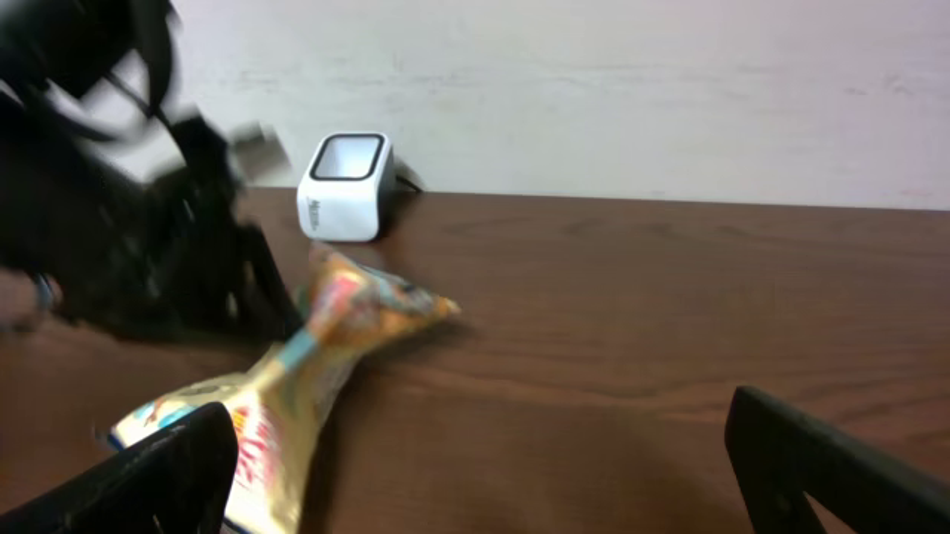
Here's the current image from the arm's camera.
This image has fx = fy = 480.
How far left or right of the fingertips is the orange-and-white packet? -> About 6.8cm to the left, I think.
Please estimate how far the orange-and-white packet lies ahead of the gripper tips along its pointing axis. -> 19.9cm in the pointing direction.
